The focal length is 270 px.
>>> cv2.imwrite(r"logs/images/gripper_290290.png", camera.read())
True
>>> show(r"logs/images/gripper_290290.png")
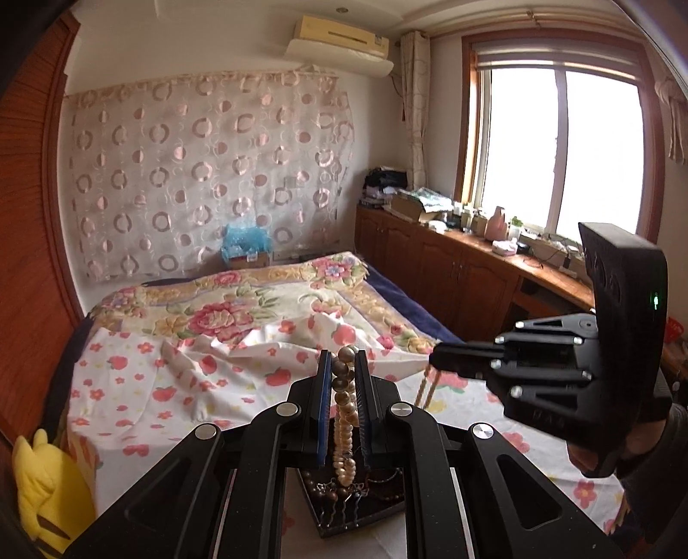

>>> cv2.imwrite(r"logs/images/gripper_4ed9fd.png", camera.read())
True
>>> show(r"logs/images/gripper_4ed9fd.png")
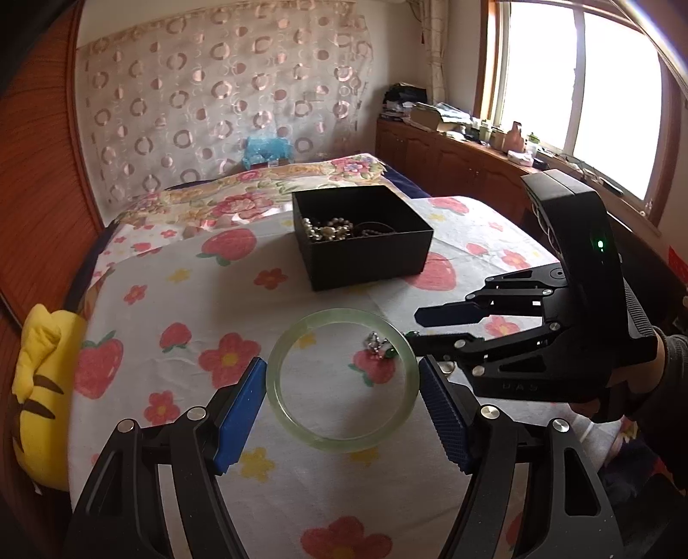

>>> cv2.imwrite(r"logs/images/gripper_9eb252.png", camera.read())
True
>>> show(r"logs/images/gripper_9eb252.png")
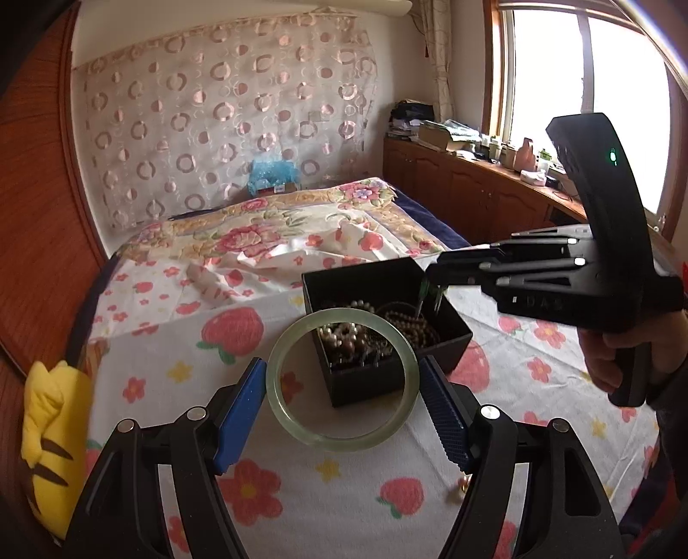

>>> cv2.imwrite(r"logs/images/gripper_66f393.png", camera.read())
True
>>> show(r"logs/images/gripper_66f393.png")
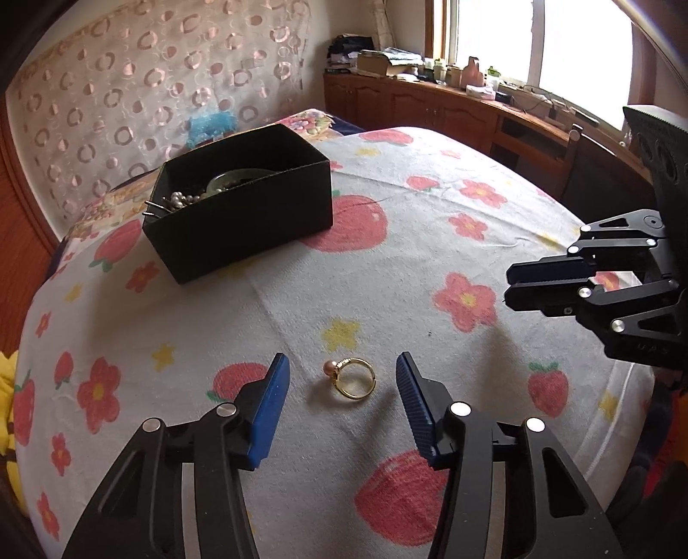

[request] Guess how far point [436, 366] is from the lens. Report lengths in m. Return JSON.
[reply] {"estimate_m": 0.129}
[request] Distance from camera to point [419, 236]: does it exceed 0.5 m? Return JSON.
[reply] {"estimate": false}
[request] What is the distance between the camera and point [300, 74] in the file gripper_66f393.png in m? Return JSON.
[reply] {"estimate_m": 1.519}
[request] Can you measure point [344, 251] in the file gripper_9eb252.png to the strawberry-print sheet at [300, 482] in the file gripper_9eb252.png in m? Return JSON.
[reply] {"estimate_m": 0.768}
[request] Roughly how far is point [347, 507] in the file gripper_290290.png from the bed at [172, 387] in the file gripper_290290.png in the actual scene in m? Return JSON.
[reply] {"estimate_m": 0.652}
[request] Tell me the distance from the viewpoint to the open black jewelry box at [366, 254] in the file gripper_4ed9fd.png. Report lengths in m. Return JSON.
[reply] {"estimate_m": 0.246}
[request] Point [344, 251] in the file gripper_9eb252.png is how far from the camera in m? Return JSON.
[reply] {"estimate_m": 0.877}
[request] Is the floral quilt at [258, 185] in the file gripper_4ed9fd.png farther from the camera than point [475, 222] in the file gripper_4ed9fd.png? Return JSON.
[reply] {"estimate": true}
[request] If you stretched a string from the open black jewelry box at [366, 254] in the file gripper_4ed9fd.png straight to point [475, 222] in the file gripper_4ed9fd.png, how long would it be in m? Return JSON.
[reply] {"estimate_m": 0.270}
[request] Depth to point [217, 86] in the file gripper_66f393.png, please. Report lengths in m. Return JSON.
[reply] {"estimate_m": 1.296}
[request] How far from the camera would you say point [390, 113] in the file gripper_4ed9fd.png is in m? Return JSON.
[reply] {"estimate_m": 1.841}
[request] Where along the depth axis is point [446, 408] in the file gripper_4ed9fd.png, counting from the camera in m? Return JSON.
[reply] {"estimate_m": 0.081}
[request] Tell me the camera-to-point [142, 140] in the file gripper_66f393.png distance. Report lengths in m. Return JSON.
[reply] {"estimate_m": 1.205}
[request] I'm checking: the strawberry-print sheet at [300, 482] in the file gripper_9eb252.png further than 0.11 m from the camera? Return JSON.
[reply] {"estimate": true}
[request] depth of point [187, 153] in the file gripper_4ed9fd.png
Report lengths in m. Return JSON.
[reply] {"estimate_m": 1.510}
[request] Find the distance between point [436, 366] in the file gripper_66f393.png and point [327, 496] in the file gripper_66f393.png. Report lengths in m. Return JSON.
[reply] {"estimate_m": 0.085}
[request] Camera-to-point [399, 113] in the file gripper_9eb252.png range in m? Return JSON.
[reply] {"estimate_m": 1.775}
